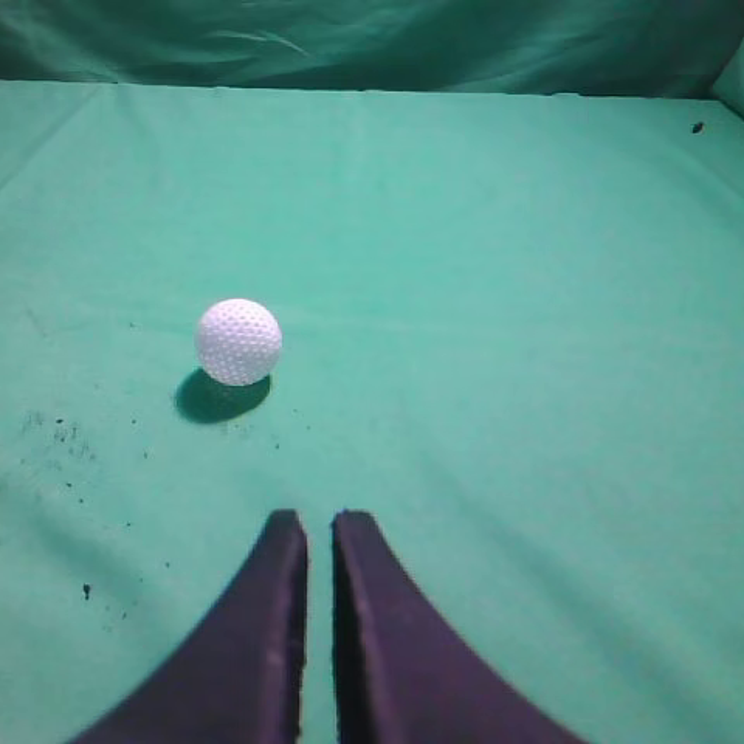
Q1. distance gripper fingertips→the ball in inches? Digits only.
A1. 8.3

